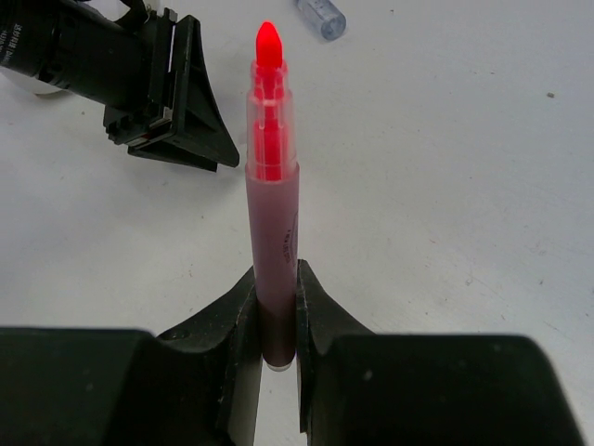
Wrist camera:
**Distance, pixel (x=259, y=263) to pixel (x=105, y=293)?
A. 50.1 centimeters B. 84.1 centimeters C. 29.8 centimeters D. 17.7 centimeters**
C

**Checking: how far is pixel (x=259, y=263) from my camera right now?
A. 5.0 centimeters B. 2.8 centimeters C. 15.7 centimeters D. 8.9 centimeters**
D

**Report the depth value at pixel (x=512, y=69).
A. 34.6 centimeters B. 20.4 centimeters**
A

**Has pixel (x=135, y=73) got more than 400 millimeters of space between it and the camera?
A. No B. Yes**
A

